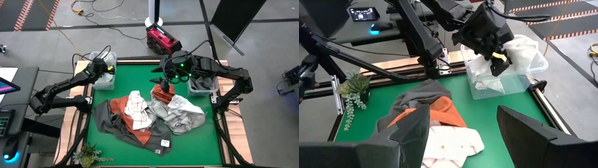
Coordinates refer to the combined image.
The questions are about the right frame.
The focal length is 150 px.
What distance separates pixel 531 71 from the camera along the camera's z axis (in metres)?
0.468

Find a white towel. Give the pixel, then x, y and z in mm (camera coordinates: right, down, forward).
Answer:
[523, 49], at (226, -110, 464)

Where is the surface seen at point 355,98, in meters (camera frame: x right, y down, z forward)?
(-0.343, 0.050, 0.542)

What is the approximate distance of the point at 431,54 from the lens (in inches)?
21.90

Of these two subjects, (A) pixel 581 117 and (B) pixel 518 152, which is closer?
(B) pixel 518 152

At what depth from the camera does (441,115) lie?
459mm

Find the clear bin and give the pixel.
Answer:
[509, 80]

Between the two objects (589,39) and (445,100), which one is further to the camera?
(589,39)

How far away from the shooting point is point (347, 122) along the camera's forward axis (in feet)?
1.749

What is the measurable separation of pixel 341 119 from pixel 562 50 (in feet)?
8.234

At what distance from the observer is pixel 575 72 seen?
5.803 feet

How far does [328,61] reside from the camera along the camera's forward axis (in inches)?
20.47

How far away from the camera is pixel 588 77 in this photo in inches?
66.73

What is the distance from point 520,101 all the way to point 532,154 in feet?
1.750

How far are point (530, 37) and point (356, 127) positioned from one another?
8.278 ft

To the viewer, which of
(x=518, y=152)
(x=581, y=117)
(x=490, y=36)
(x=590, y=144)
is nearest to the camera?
(x=590, y=144)

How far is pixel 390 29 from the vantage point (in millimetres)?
866

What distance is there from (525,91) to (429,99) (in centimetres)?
37.2

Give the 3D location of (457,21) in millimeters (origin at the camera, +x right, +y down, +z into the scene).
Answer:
(20, -170, 407)
